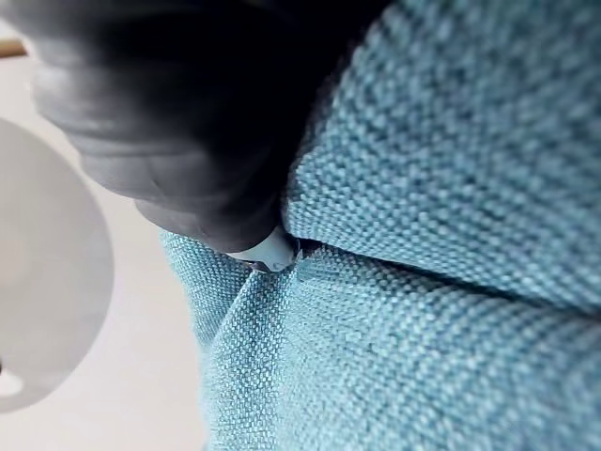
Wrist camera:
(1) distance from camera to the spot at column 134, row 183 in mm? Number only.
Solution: 62
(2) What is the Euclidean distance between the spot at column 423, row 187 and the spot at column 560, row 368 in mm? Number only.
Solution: 39
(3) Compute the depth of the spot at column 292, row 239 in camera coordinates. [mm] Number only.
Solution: 79
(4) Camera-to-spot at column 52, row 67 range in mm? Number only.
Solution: 44
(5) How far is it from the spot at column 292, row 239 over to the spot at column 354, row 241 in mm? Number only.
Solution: 20
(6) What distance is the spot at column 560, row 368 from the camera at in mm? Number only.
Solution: 48
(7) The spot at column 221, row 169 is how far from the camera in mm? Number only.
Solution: 56
